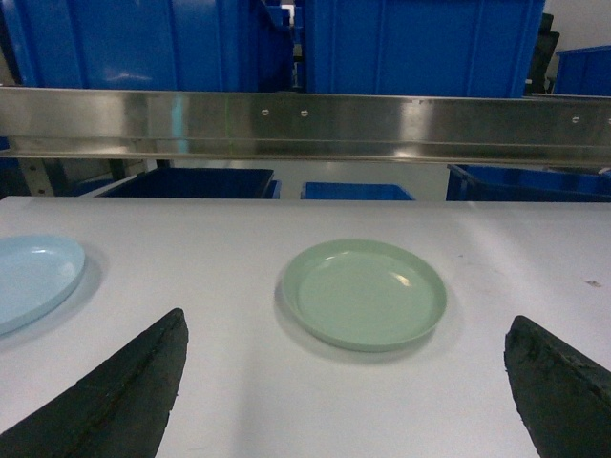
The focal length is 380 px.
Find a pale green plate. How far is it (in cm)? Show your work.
Pixel: (363, 293)
Opposite edges: (281, 288), (446, 303)
Size in pixels = sqrt((446 - 281)**2 + (303 - 288)**2) = 166 px
True size ~ 18.1 cm
Distance = focal length * true size / size in pixels = 380 * 18.1 / 166 = 41.4 cm
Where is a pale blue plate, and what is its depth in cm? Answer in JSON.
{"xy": [29, 279], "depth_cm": 44.9}
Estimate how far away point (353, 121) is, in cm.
56.6
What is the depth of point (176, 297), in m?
0.435
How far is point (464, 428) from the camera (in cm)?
30.5
